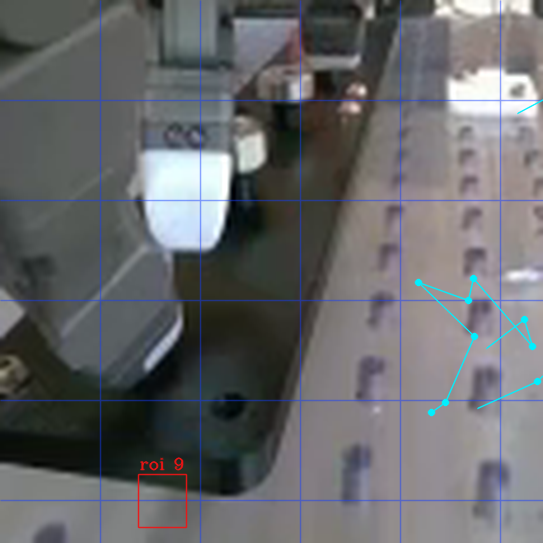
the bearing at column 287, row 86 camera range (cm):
25.6
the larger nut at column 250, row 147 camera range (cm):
19.7
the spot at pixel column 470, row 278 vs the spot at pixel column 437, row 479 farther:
spot at pixel column 470, row 278
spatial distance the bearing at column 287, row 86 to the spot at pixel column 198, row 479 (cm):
16.2
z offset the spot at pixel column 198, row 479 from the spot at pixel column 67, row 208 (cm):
3.6
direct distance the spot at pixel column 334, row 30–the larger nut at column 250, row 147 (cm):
3.7
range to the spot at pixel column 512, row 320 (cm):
15.6
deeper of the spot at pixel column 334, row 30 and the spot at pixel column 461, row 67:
spot at pixel column 461, row 67
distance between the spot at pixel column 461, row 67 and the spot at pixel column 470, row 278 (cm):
20.6
